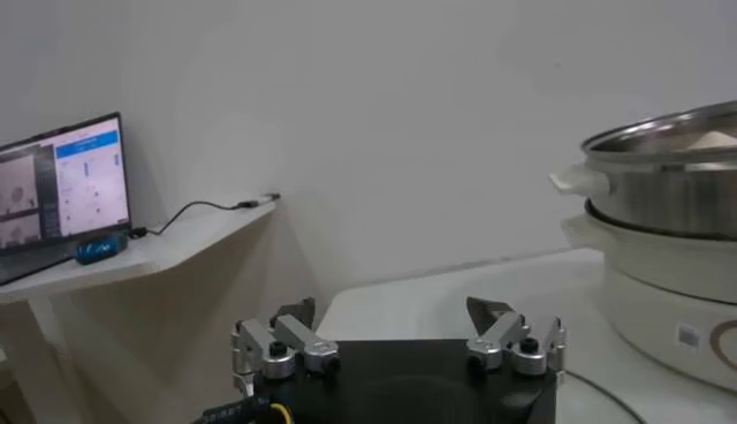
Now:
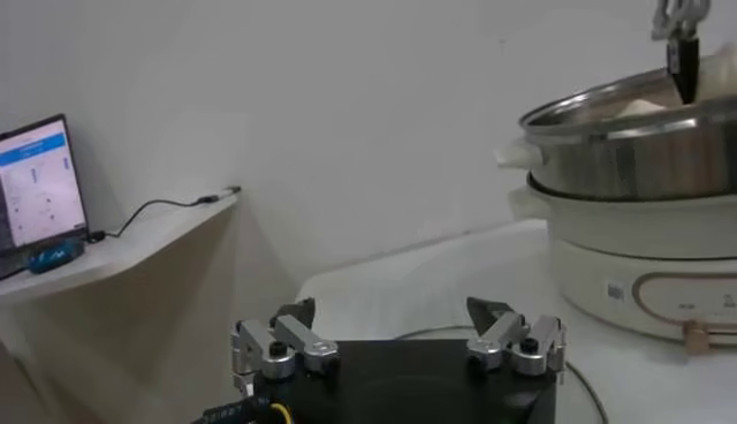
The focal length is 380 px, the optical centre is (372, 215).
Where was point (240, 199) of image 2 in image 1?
[278, 207]
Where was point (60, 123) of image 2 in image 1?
[115, 121]
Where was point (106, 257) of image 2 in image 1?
[148, 254]
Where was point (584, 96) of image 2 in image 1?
[653, 123]
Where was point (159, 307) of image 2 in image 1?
[189, 307]
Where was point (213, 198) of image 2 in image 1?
[252, 204]
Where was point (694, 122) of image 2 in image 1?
out of view
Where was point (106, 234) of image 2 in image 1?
[147, 231]
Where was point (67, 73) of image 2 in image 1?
[127, 74]
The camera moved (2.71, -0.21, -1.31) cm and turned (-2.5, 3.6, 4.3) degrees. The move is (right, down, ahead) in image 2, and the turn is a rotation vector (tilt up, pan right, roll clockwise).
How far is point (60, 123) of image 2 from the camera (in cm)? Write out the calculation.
In image 1: (115, 121)
Lens distortion: small
Corrected for the turn = (115, 121) rotated by (2.5, -3.6, -4.3) degrees = (68, 120)
Shift in x = 68 - 60 = 8 px, too small to triangulate
Estimated depth ≈ 72.9 cm
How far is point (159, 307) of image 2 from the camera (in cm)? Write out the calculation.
In image 1: (189, 307)
Lens distortion: small
Corrected for the turn = (189, 307) rotated by (2.5, -3.6, -4.3) degrees = (168, 307)
Shift in x = 168 - 159 = 9 px, too small to triangulate
Estimated depth ≈ 86.0 cm
